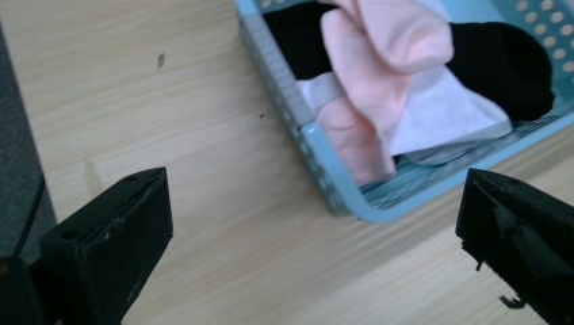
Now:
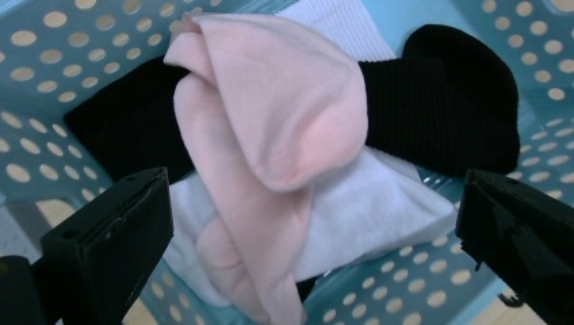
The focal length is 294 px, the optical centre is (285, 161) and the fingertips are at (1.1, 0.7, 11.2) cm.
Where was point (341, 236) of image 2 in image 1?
[423, 128]
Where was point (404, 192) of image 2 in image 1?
[473, 101]
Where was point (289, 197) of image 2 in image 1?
[393, 86]
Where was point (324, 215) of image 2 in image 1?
[412, 111]
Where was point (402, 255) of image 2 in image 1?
[460, 162]
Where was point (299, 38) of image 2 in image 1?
out of view
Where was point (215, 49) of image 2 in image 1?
out of view
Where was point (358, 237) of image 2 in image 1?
[435, 129]
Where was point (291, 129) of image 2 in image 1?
[410, 32]
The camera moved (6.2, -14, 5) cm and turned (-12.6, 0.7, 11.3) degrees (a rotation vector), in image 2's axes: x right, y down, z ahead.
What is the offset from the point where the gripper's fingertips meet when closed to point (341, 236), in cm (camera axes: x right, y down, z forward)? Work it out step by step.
In image 1: (423, 128)
Lens distortion: small
Corrected for the turn = (423, 128) rotated by (12.6, -0.7, -11.3) degrees = (411, 32)
Shift in y = 32 - 236 = -204 px
Pixels from centre = 32 - 161 = -129 px
Depth = (focal length · move down - pixels from centre · move ahead) / shift = (294 · (-14) - (-129) · 5) / (-204) = (-4116 - (-645)) / (-204) = -3471 / (-204) = 17.0 cm
Right of the camera = (x - centre x) · depth / focal length = (341 - 285) · 17.0 / 294 = 3.2 cm
Down from the camera = (y - centre y) · depth / focal length = (236 - 161) · 17.0 / 294 = 4.3 cm
From the fingertips = (right, down, depth) - fingertips = (3.2, 4.3, 17.0) - (1.1, 0.7, 11.2) = (2.1, 3.6, 5.8) cm
Between the fingers? no
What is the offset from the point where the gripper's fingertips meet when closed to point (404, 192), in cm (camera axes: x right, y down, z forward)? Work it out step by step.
In image 1: (473, 101)
Lens distortion: small
Corrected for the turn = (473, 101) rotated by (12.6, -0.7, -11.3) degrees = (461, -9)
Shift in y = -9 - 192 = -201 px
Pixels from centre = -9 - 161 = -170 px
Depth = (focal length · move down - pixels from centre · move ahead) / shift = (294 · (-14) - (-170) · 5) / (-201) = (-4116 - (-850)) / (-201) = -3266 / (-201) = 16.2 cm
Right of the camera = (x - centre x) · depth / focal length = (404 - 285) · 16.2 / 294 = 6.6 cm
Down from the camera = (y - centre y) · depth / focal length = (192 - 161) · 16.2 / 294 = 1.7 cm
From the fingertips = (right, down, depth) - fingertips = (6.6, 1.7, 16.2) - (1.1, 0.7, 11.2) = (5.5, 1.0, 5.0) cm
Between the fingers? no
